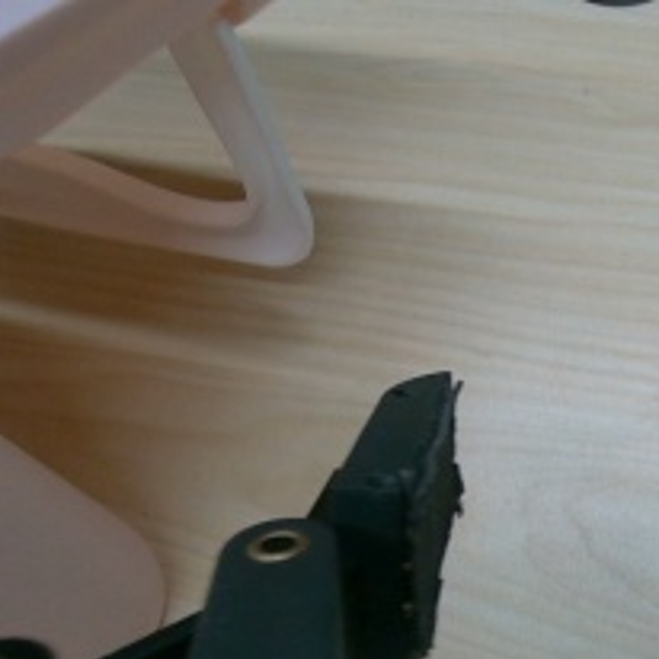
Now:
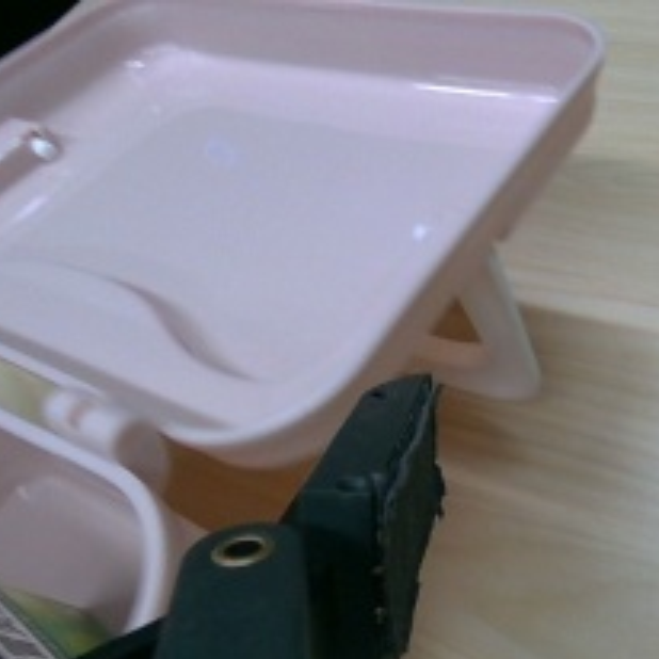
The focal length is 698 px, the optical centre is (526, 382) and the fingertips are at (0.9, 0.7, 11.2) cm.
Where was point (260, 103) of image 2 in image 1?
out of view
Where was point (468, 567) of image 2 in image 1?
[239, 452]
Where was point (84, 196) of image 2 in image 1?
out of view
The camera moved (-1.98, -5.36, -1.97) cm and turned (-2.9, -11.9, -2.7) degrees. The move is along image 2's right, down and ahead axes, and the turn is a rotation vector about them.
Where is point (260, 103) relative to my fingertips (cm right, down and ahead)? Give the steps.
Same point in image 1: out of view, so can't triangulate
Estimated depth ~ 24.5 cm
Right of the camera = (x - centre x) * depth / focal length = (260 - 526) * 24.5 / 698 = -9.3 cm
Down from the camera = (y - centre y) * depth / focal length = (103 - 382) * 24.5 / 698 = -9.8 cm
Offset = (right, down, depth) - fingertips = (-9.3, -9.8, 24.5) - (0.9, 0.7, 11.2) = (-10.2, -10.5, 13.3) cm
Between the fingers? no
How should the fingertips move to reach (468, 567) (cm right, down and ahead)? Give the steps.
Same point in image 1: (239, 452)
Lens distortion: small
Corrected for the turn = (239, 452) rotated by (2.9, 11.9, 2.7) degrees = (396, 404)
Shift in y = 404 - 567 = -163 px
Pixels from centre = 404 - 382 = 22 px
Depth = (focal length * move down - pixels from centre * move ahead) / shift = (698 * (-5.36) - 22 * (-1.97)) / (-163) = (-3741.28 - (-43.34)) / (-163) = -3697.94 / (-163) = 22.7 cm
Right of the camera = (x - centre x) * depth / focal length = (468 - 526) * 22.7 / 698 = -1.9 cm
Down from the camera = (y - centre y) * depth / focal length = (567 - 382) * 22.7 / 698 = 6.0 cm
Offset = (right, down, depth) - fingertips = (-1.9, 6.0, 22.7) - (0.9, 0.7, 11.2) = (-2.8, 5.3, 11.5) cm
Between the fingers? no
